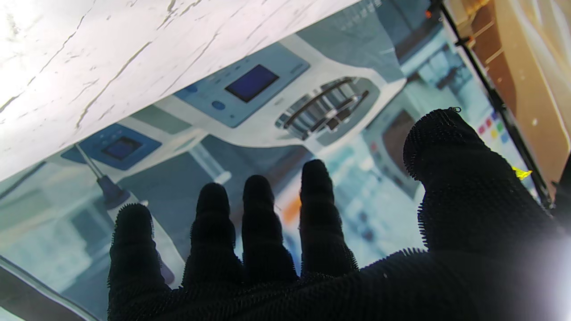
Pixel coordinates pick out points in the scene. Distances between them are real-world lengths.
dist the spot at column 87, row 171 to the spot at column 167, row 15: 37.3 centimetres.
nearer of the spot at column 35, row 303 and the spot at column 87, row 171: The spot at column 35, row 303.
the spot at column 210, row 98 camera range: 55.2 centimetres.
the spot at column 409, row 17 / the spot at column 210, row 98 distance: 80.6 centimetres.
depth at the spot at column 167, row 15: 18.4 centimetres.
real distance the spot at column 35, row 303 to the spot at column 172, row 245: 19.7 centimetres.
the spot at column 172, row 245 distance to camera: 42.5 centimetres.
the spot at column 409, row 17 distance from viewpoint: 87.8 centimetres.
